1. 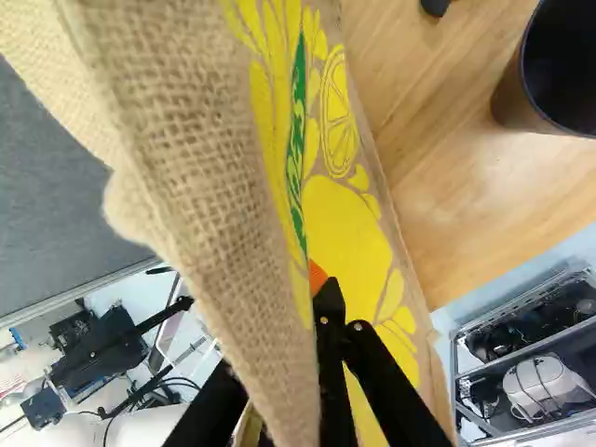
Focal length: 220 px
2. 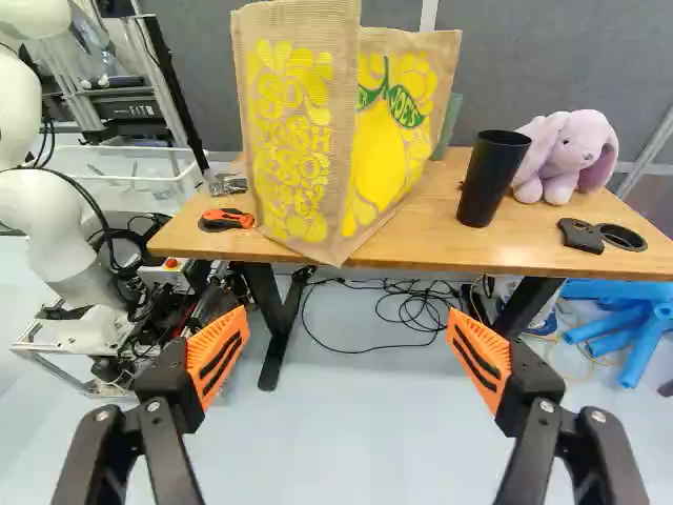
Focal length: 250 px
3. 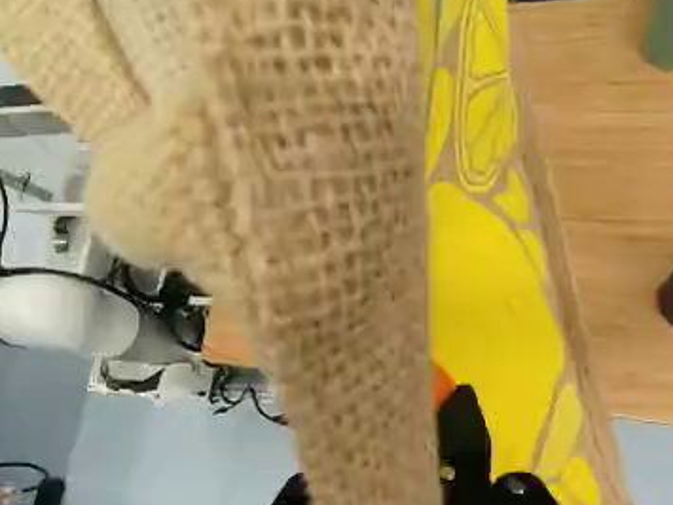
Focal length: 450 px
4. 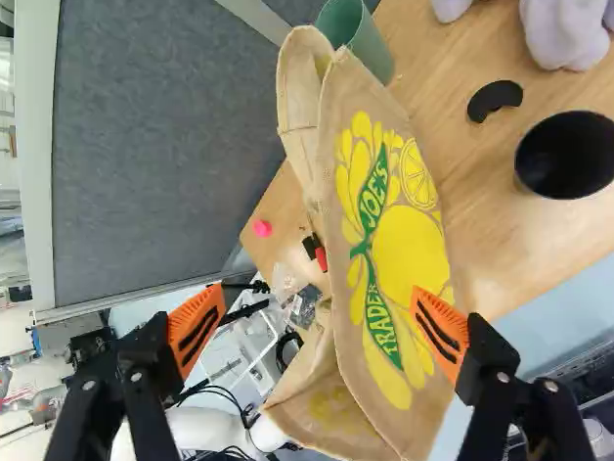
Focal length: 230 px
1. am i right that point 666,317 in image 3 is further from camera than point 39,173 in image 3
no
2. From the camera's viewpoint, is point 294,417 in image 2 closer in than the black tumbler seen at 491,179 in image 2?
no
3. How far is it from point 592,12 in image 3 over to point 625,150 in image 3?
235 millimeters
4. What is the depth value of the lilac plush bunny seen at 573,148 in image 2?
501 millimeters
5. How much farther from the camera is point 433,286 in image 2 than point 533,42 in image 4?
969 millimeters
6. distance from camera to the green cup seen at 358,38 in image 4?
362 millimeters
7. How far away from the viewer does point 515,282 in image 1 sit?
835 millimeters
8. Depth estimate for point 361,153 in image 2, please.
436 millimeters
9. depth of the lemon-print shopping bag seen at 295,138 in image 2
333 millimeters
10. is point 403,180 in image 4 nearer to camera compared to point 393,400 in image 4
no
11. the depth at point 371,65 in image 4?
425 millimeters
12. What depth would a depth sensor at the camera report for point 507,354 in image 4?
102 millimeters
